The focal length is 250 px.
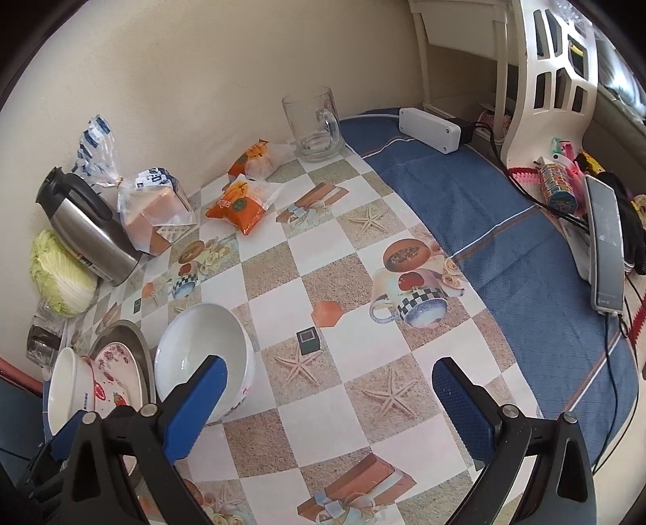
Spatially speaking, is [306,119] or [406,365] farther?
[306,119]

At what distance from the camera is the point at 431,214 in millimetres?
269

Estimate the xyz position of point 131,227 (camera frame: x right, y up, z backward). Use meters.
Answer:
(-0.302, 0.087, -0.286)

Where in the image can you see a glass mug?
[313,121]

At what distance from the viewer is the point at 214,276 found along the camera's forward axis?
0.994 feet

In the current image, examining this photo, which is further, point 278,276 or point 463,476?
point 278,276

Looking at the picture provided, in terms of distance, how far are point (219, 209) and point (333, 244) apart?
0.589 feet

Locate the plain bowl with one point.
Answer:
(199, 357)

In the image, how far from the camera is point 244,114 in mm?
372

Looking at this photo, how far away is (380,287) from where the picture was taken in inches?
9.47

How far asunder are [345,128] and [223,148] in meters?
0.243

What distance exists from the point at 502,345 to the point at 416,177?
24.1 centimetres

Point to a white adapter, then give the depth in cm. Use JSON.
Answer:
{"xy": [430, 129], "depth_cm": 31.4}

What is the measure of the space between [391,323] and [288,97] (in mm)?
368

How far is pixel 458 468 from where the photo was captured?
14.2 centimetres

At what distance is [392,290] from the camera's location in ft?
0.772

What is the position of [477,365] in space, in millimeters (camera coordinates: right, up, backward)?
(131, -71, -180)

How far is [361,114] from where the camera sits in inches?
17.30

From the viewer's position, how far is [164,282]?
1.068ft

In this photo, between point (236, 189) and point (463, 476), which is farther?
point (236, 189)
